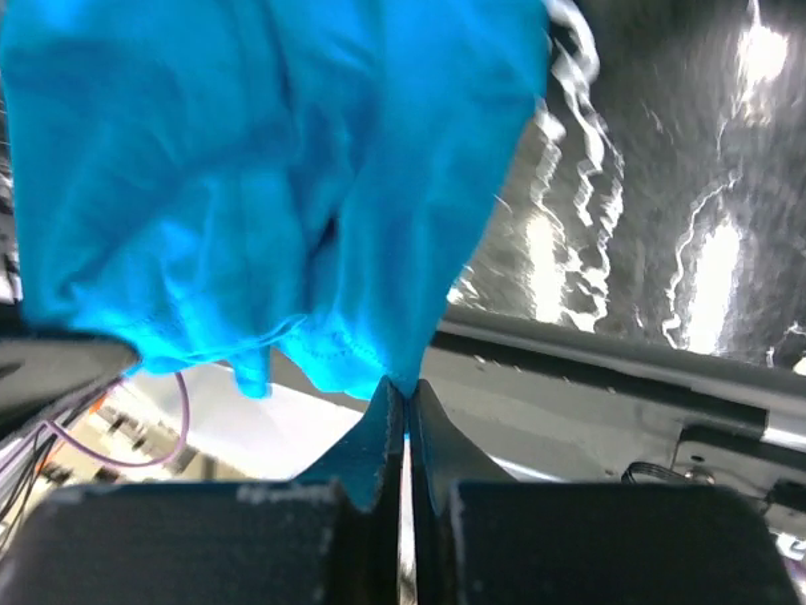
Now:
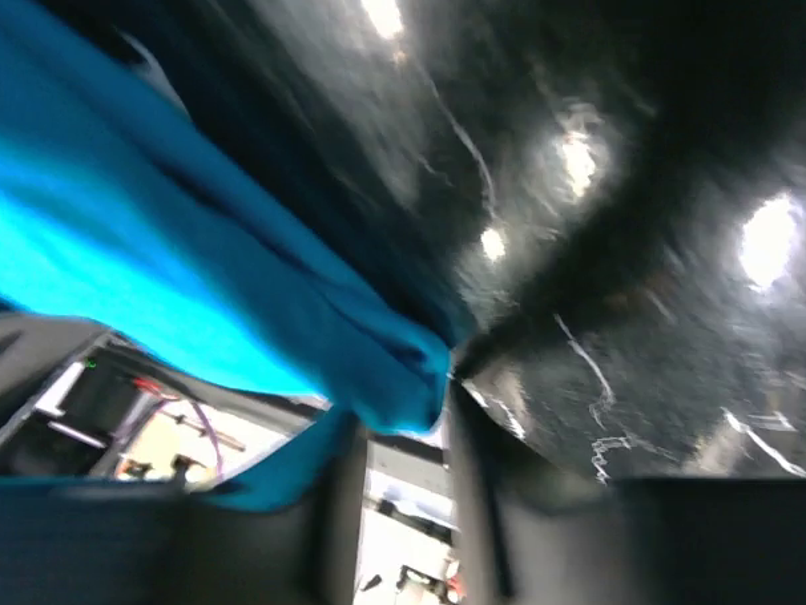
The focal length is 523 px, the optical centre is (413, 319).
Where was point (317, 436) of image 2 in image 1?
on the gripper
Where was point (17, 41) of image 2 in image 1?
out of view
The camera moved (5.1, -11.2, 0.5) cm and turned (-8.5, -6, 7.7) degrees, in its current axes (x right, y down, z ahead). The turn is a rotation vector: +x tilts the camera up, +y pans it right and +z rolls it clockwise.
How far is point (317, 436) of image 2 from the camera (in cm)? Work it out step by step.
In image 1: it moves with the camera, so can't triangulate
Depth ≈ 9.9 cm
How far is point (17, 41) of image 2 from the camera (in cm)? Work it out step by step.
In image 1: out of view, so can't triangulate
Depth ≈ 6.5 cm
